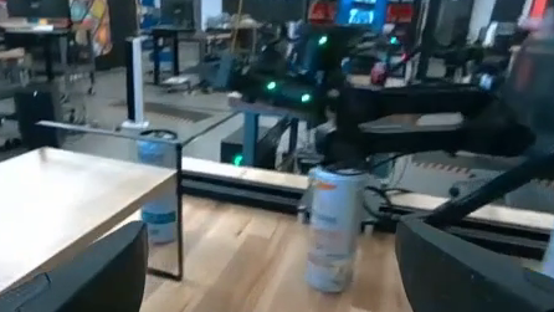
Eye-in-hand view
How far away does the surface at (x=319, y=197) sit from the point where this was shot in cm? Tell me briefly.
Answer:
Its depth is about 46 cm.
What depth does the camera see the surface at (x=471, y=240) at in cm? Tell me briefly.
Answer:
It's 62 cm away.
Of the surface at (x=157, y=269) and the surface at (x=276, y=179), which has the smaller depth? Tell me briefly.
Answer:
The surface at (x=157, y=269), it seems.
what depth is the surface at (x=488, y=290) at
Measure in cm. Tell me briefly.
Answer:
Approximately 7 cm.
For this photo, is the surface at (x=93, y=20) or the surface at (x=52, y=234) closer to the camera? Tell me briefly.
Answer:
The surface at (x=52, y=234), I think.
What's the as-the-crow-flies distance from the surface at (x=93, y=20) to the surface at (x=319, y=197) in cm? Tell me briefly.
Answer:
Best guess: 534 cm.
